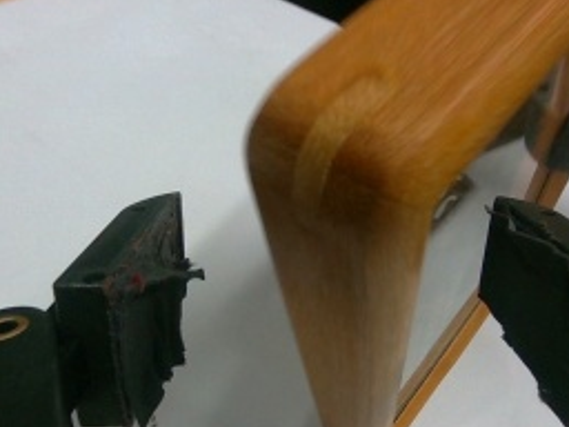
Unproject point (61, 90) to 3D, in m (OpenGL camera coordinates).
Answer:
(-0.138, 0.076, -0.300)

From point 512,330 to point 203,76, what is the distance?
0.299 m

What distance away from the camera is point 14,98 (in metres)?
0.286

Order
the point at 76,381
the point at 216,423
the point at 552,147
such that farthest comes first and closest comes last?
the point at 216,423, the point at 552,147, the point at 76,381

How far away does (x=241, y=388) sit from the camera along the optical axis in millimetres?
195

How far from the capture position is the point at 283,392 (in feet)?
0.647

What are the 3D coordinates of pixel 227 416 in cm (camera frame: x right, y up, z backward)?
(-2.2, -7.9, -18.6)

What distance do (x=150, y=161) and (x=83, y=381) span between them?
21.7cm

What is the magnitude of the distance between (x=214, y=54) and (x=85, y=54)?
91 millimetres

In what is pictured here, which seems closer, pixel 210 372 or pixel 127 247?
pixel 127 247

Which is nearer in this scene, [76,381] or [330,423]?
[76,381]

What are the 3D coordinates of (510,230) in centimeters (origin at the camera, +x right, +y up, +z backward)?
(4.0, -0.3, -8.6)

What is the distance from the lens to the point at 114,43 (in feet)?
1.144

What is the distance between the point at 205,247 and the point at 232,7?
0.899 ft

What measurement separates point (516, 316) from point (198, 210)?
192 mm

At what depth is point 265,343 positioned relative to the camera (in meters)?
0.211

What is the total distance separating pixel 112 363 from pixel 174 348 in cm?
1.6

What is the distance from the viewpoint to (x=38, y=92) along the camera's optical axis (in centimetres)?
29.4

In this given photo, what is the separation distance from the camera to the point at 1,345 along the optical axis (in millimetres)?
62

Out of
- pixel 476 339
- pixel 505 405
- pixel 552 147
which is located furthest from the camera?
pixel 476 339

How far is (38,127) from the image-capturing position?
0.273 m

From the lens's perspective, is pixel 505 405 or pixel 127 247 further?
pixel 505 405

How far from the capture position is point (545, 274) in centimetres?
7.7
